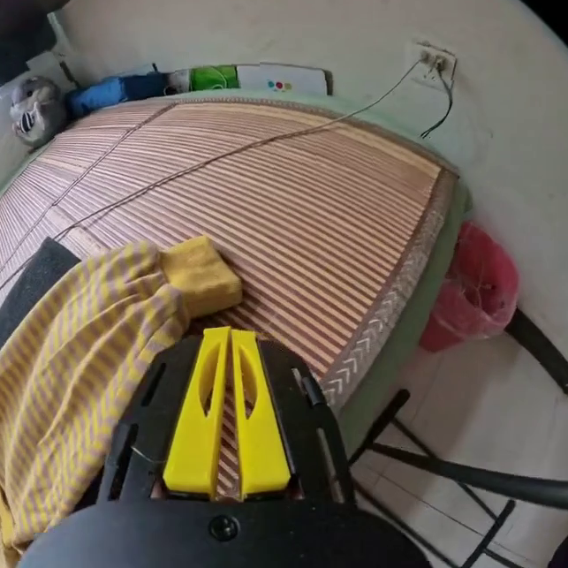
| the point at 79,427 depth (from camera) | 14.7 cm |
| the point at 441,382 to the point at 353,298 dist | 76.9 cm |
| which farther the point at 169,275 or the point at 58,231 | the point at 58,231 |
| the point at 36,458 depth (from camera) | 12.4 cm |
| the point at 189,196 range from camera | 35.6 cm |
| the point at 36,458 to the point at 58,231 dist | 43.7 cm |
